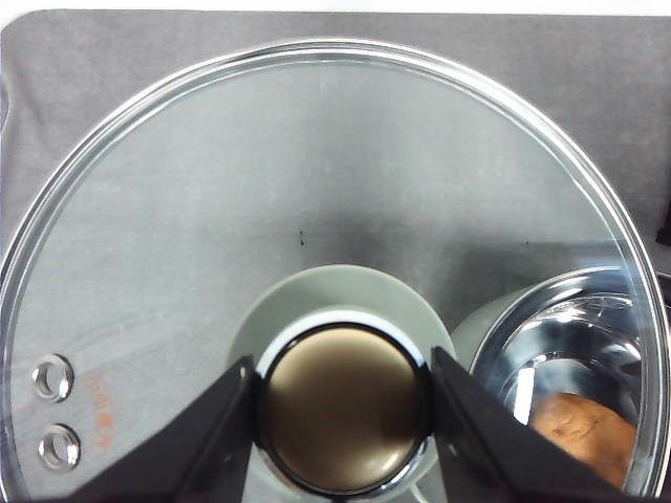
How far is the spot at pixel (342,447) from where the picture was taken? Answer in centimeters. Leave out the unit.
11.0
Is the spot at pixel (460,438) at a shallower depth than the spot at pixel (98,291)? (Y/N)
Y
What's the distance from my viewpoint to the spot at pixel (169,45)? Answer in centimeters. Leave out the unit.
56.1
